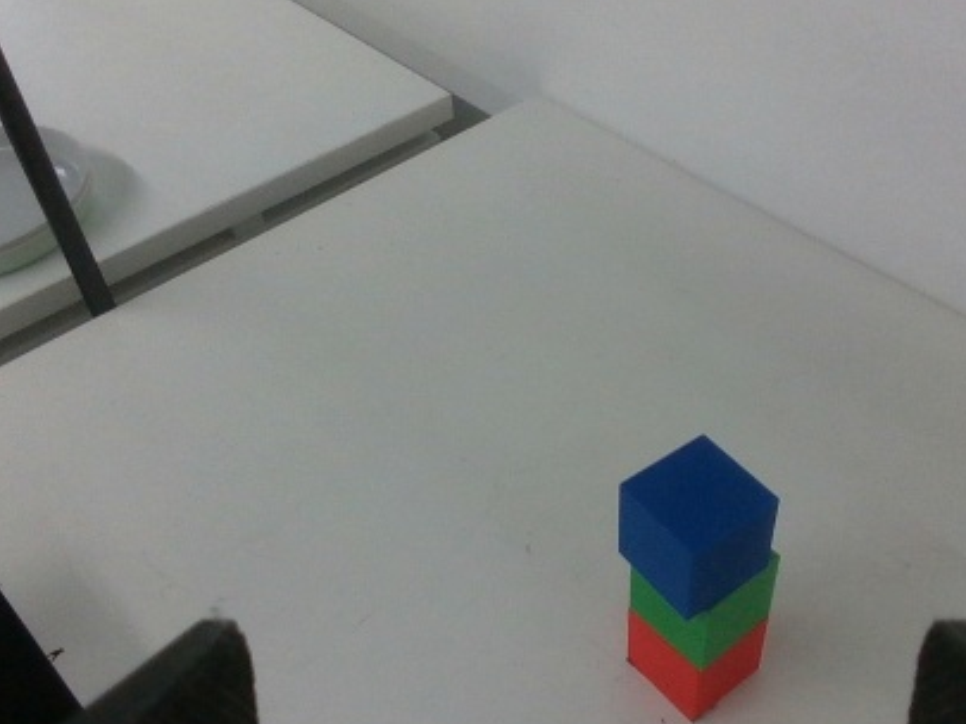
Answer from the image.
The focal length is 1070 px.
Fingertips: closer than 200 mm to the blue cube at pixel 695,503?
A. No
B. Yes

A. No

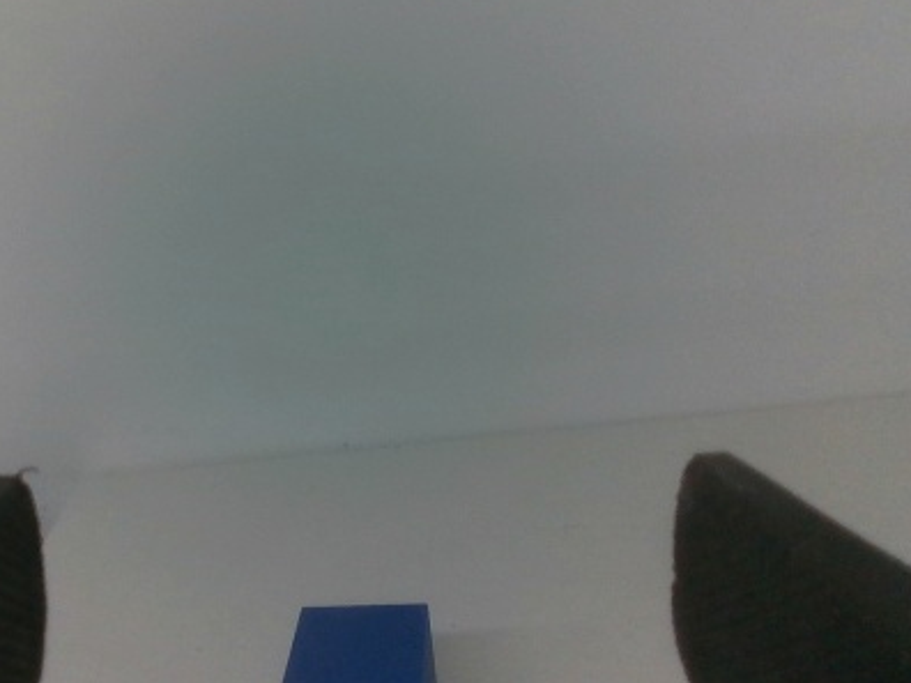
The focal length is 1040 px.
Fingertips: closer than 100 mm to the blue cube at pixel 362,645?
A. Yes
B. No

B. No

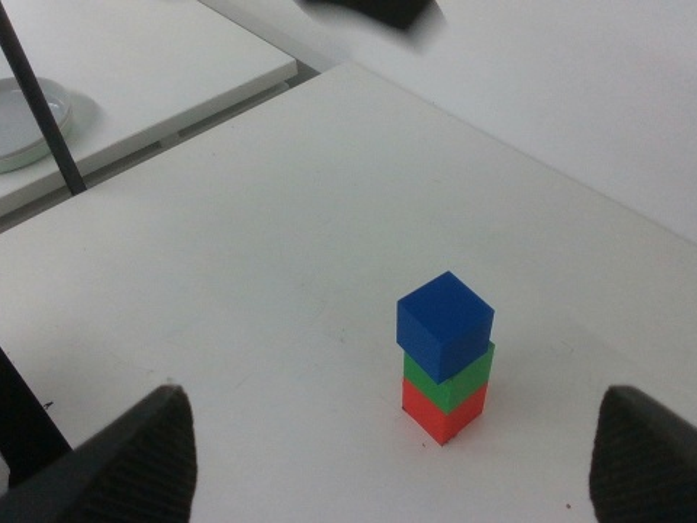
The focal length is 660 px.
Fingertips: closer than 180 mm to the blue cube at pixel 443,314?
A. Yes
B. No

B. No

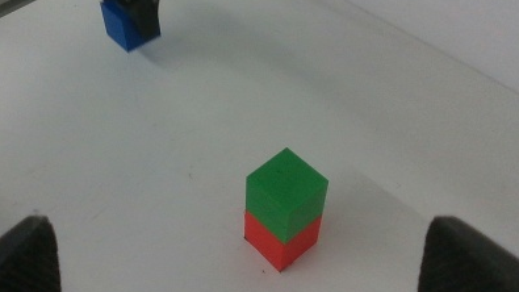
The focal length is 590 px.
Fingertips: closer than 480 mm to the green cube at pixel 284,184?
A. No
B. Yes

B. Yes

